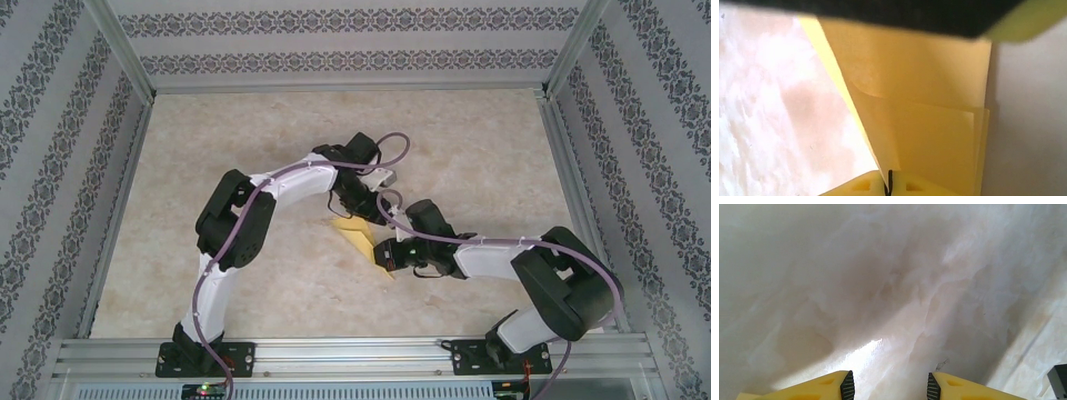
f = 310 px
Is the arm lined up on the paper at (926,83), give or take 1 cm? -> Nope
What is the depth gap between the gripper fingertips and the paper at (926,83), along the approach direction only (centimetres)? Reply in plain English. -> 2 cm or so.
